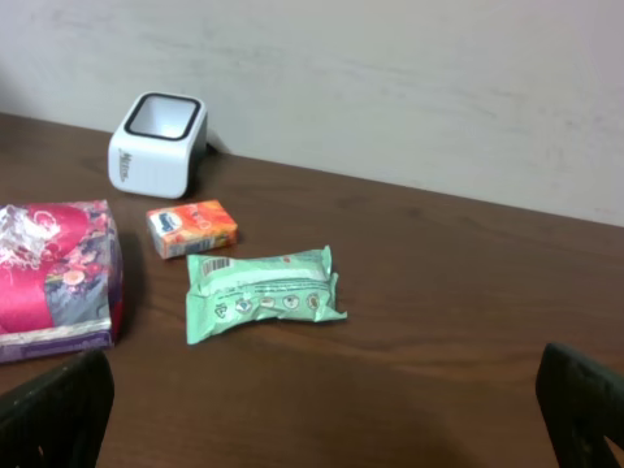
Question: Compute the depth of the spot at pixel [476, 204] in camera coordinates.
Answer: 0.598 metres or so.

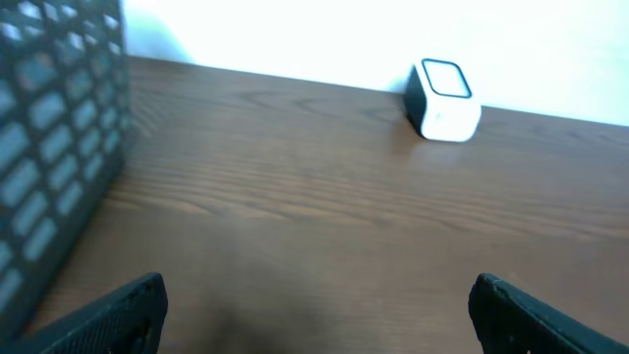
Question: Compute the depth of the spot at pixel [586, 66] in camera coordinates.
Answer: 0.612 metres or so.

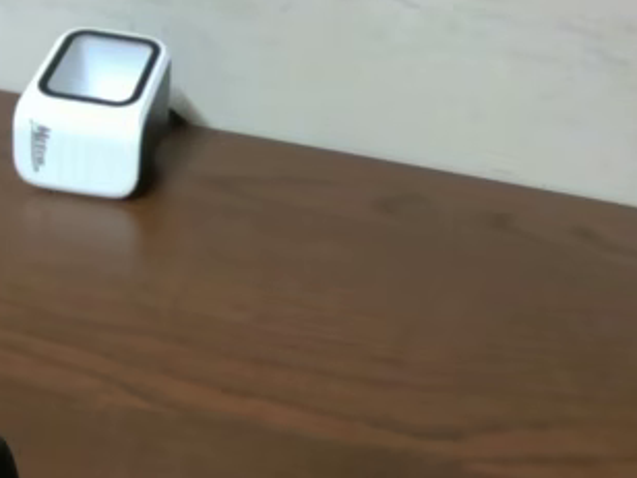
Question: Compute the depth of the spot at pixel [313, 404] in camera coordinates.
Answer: 0.336 metres or so.

